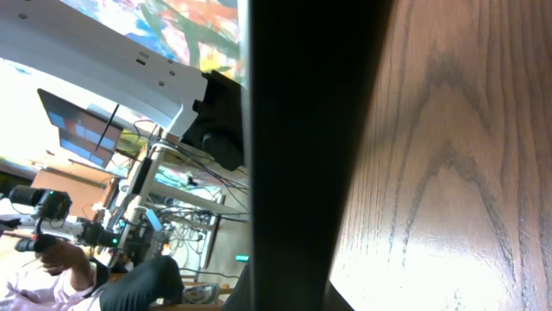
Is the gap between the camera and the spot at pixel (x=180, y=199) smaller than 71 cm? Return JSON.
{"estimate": false}

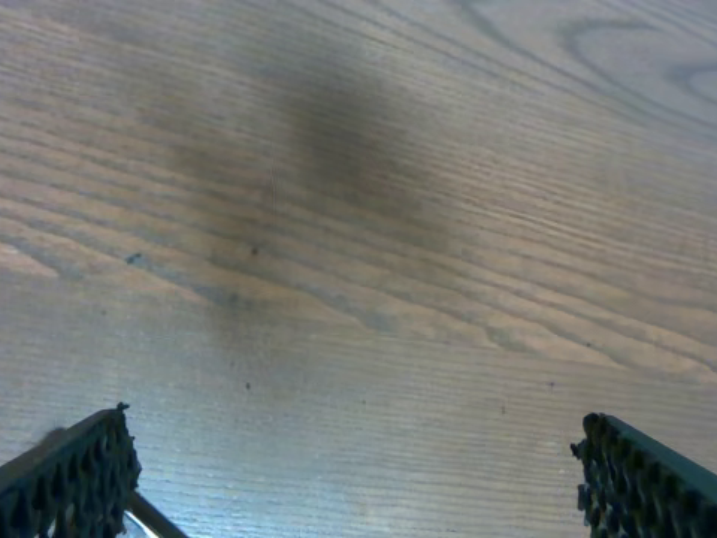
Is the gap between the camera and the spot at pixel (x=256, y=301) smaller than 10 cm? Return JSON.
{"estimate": false}

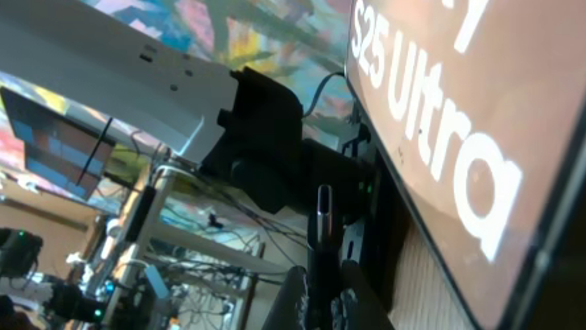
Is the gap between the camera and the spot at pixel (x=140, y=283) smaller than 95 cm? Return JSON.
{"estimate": false}

